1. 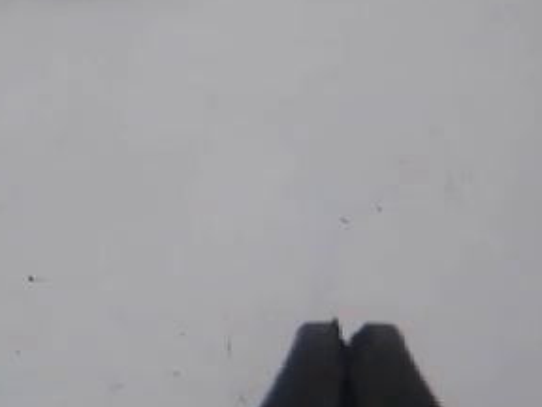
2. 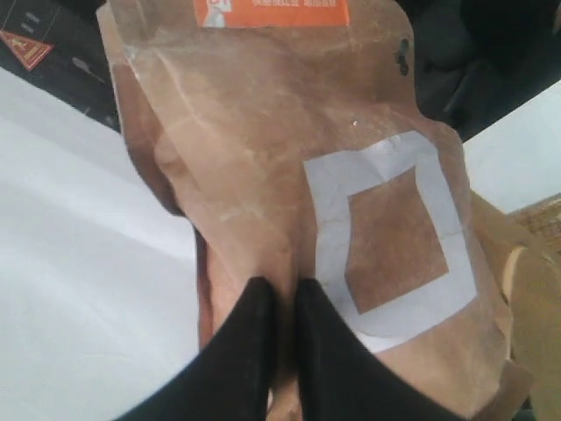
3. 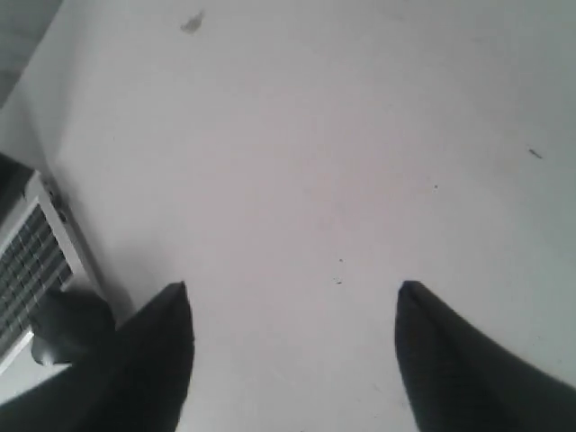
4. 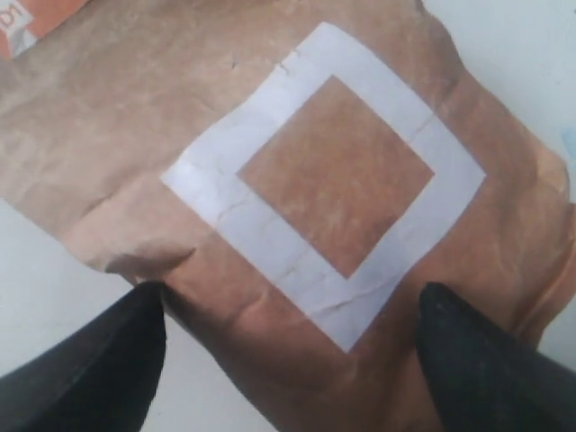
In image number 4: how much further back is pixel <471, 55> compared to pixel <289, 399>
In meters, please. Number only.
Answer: 0.107
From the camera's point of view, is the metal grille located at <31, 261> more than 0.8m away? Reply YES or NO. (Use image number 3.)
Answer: NO
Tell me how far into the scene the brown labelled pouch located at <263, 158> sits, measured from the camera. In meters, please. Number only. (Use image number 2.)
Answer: 0.122
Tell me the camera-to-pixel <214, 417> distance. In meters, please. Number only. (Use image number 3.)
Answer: 0.362
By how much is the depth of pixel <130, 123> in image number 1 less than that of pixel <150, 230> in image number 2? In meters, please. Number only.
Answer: 0.377
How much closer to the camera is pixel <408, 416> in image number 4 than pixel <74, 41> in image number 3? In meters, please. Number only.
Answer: 0.419
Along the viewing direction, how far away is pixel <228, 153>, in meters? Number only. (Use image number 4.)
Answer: 0.107
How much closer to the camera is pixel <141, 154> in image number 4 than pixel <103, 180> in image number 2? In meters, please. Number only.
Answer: 0.603
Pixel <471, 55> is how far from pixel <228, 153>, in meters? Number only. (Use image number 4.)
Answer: 0.163
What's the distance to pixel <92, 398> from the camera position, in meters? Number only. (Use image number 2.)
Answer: 0.559
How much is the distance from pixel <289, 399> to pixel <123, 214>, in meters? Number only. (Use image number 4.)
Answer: 0.061
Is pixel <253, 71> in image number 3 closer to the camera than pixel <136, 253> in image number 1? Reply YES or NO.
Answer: NO
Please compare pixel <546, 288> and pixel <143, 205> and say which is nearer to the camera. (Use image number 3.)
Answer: pixel <546, 288>
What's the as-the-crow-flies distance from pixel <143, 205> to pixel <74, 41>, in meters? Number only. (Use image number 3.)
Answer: 0.244
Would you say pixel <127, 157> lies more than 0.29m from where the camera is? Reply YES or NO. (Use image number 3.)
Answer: YES
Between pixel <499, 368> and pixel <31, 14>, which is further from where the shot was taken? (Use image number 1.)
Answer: pixel <31, 14>
